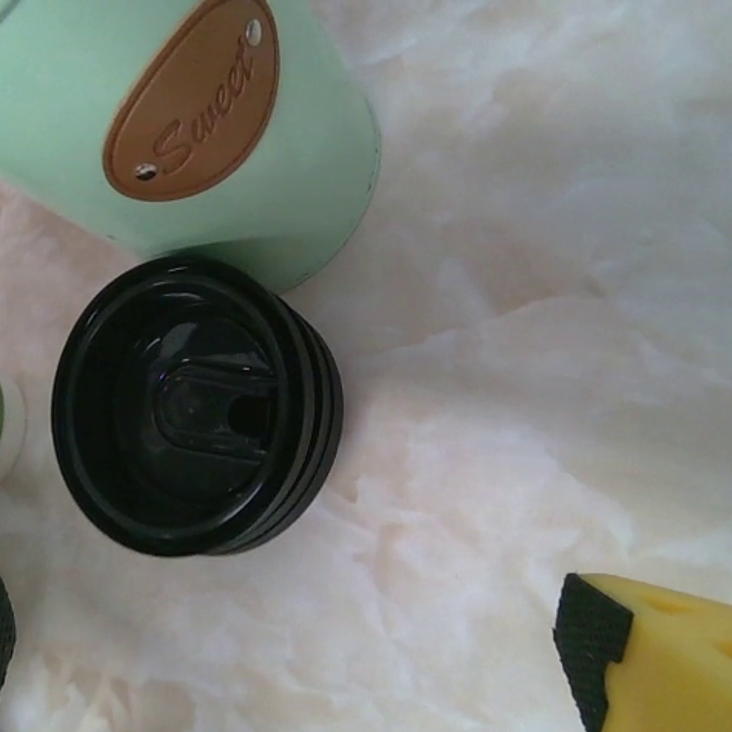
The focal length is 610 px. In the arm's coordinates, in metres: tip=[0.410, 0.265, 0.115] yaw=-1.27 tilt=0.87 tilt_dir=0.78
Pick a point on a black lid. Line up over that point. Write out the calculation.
Black lid: pixel (198, 396)
Going straight down, the gripper lands at: (451, 582)
Gap right in the image: about -0.069 m
Gap up in the image: about 0.058 m
Image right, in the arm's axes = (cos(yaw), sin(yaw)) = (cos(-1.27), sin(-1.27)) = (0.296, -0.955)
Image up, in the arm's axes = (-sin(yaw), cos(yaw)) = (0.955, 0.296)
Move = gap right * image right + gap up * image up = -0.069 * (0.296, -0.955) + 0.058 * (0.955, 0.296) = (0.035, 0.083) m
Target = tip + move = (0.410, 0.265) + (0.035, 0.083) = (0.445, 0.348) m
Distance to move = sqrt(0.035^2 + 0.083^2) = 0.090 m
Lined up before the move (within 0.02 m)? 0.090 >= 0.02, so no
